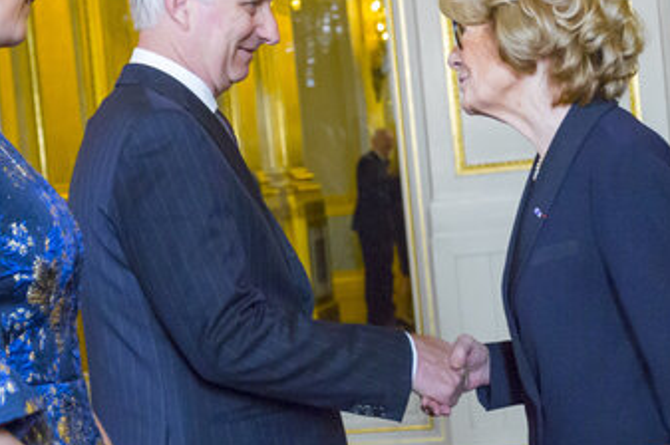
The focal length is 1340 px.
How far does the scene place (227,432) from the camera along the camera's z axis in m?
1.87

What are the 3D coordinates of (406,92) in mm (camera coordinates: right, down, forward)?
(283, -515, 5301)

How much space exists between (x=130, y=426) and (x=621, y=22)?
876mm

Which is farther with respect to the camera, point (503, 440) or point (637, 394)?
point (503, 440)

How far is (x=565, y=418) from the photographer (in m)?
1.70

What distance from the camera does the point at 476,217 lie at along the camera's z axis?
510cm

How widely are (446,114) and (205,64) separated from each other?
3197 millimetres

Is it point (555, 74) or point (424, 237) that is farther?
point (424, 237)

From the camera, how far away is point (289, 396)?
1.82 m

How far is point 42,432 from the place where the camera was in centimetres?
128

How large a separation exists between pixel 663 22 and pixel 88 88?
8.67 ft

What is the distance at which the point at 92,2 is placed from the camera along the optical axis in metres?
6.15

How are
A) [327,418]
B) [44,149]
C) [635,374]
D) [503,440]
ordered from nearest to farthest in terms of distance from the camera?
[635,374]
[327,418]
[503,440]
[44,149]

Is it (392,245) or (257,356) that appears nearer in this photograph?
(257,356)

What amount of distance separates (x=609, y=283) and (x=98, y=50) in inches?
188

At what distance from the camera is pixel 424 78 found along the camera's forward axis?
5.20 m

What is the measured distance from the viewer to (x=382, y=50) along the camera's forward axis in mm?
5844

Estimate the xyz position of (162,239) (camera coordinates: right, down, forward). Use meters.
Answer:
(-0.23, 0.02, 1.81)

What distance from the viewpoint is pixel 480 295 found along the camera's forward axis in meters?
5.10

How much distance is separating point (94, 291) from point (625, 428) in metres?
0.77

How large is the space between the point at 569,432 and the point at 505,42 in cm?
52

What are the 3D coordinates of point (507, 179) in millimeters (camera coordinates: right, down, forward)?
(656, -162, 5086)

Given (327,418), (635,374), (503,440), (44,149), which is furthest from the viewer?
(44,149)
